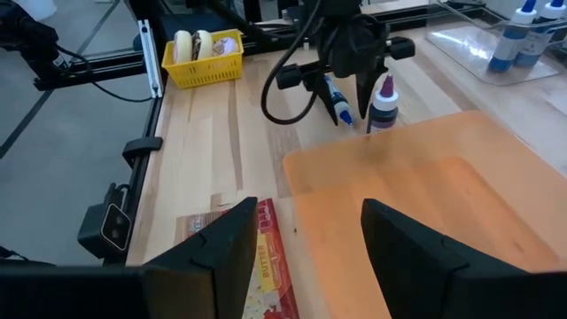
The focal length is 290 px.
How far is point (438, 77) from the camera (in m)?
0.523
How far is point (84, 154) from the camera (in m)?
1.806
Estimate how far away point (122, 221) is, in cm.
33.4
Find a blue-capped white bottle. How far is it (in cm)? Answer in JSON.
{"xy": [515, 35], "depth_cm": 46.8}
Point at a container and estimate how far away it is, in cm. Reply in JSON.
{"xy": [217, 69], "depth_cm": 55.5}
